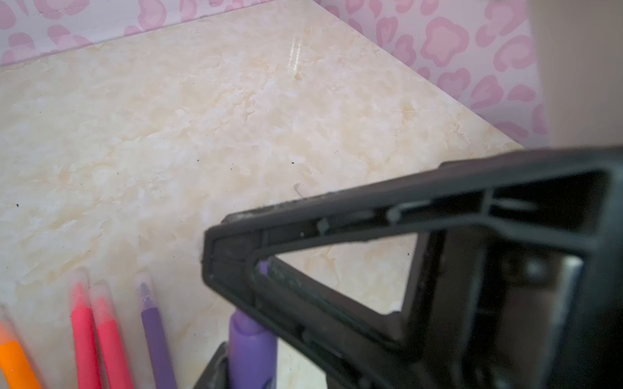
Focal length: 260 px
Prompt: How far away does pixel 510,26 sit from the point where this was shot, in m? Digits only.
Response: 0.516

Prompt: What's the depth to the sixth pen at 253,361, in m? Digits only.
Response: 0.071

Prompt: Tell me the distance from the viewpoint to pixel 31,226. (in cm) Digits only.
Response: 24.0

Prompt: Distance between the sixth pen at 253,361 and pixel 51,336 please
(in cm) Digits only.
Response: 26.1

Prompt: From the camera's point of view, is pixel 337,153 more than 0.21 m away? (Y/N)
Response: Y.

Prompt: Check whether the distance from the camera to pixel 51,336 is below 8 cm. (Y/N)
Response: N.

